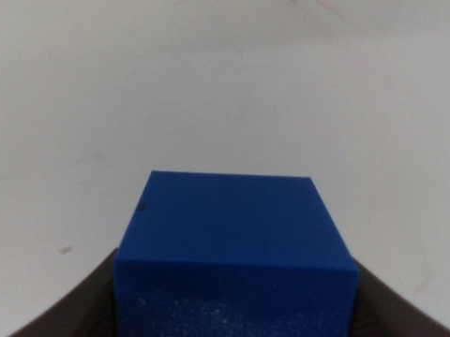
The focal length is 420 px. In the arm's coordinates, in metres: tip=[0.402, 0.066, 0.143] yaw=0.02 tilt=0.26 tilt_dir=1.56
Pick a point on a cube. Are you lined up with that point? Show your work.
Cube: pixel (233, 252)
Spot straight below the gripper: (223, 284)
Offset right in the image ≈ 0.001 m
Offset up in the image ≈ 0.015 m
Image right, in the arm's axes = (cos(yaw), sin(yaw)) = (cos(0.02), sin(0.02)) = (1.000, 0.020)
Image up, in the arm's axes = (-sin(yaw), cos(yaw)) = (-0.020, 1.000)
Move = offset right × image right + offset up × image up = 0.001 × (1.000, 0.020) + 0.015 × (-0.020, 1.000) = (0.001, 0.015) m
New position = tip + move = (0.402, 0.066) + (0.001, 0.015) = (0.403, 0.081) m
Distance to move = √(0.001² + 0.015²) = 0.015 m
Lined up (within 0.02 m)? 0.015 < 0.02, so yes
